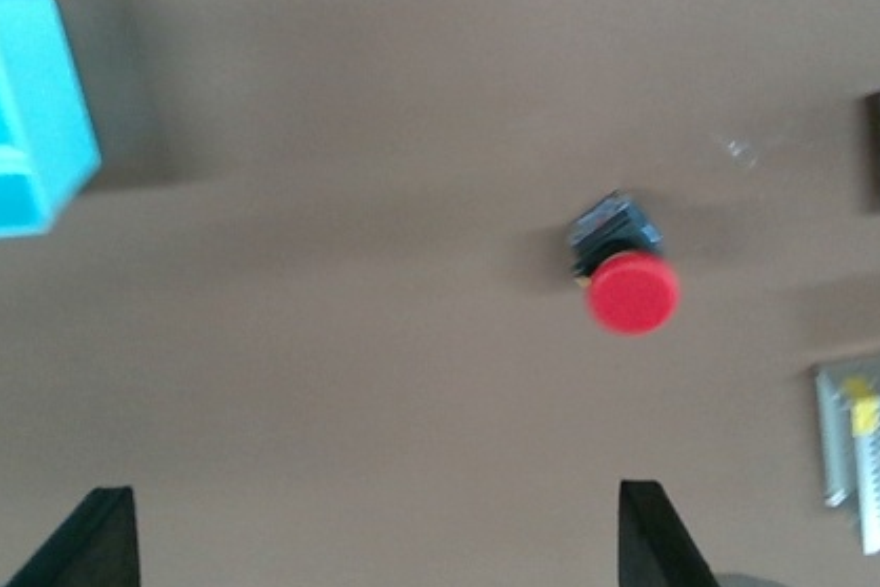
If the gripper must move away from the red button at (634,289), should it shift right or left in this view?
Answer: left
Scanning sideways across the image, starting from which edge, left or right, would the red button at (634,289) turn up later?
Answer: left
